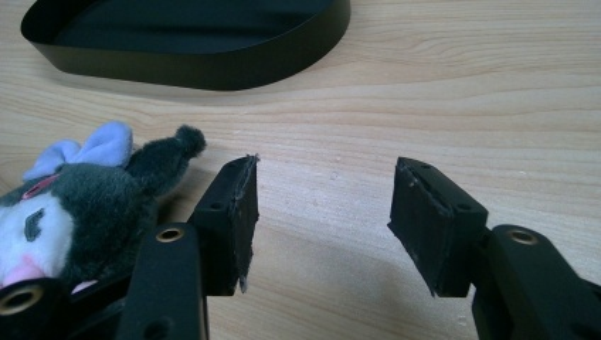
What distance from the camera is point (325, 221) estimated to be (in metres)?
0.141

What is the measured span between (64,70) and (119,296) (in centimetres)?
27.5

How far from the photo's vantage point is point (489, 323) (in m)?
0.065

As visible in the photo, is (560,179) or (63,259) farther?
(560,179)

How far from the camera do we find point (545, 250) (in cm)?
6.3

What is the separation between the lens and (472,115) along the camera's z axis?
0.158 m

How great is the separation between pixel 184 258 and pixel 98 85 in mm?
242

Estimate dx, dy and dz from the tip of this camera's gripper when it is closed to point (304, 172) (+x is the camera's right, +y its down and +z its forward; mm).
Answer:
(-7, -5, 47)

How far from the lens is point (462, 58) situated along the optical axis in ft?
0.600

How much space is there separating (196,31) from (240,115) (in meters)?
0.115

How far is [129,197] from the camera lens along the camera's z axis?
4.90 inches

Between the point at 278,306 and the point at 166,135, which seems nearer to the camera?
the point at 278,306

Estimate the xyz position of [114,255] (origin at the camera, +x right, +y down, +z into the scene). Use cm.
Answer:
(-7.2, 3.3, 11.8)

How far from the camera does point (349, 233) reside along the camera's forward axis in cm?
13.6

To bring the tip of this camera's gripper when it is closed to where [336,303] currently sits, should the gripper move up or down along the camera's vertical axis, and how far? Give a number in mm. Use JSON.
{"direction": "down", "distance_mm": 46}

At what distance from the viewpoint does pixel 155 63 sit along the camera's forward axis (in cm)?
20.6

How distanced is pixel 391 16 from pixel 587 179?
0.512 ft

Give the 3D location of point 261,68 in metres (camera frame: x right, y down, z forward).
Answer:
(-0.024, -0.063, 0.192)

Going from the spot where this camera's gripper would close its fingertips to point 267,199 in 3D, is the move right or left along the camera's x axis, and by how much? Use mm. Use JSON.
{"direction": "left", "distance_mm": 25}

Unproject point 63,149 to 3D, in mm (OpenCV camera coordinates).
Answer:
(-114, -10, 147)

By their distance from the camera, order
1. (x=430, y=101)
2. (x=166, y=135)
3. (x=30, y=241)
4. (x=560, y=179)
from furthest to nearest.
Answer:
(x=166, y=135) → (x=430, y=101) → (x=560, y=179) → (x=30, y=241)

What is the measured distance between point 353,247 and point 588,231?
90 millimetres

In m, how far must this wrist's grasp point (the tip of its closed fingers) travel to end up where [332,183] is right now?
0.040

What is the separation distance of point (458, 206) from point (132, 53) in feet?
0.717

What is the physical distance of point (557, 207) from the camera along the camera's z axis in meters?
0.125

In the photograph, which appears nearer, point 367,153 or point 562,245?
point 562,245

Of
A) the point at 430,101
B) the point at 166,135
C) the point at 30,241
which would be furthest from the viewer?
the point at 166,135
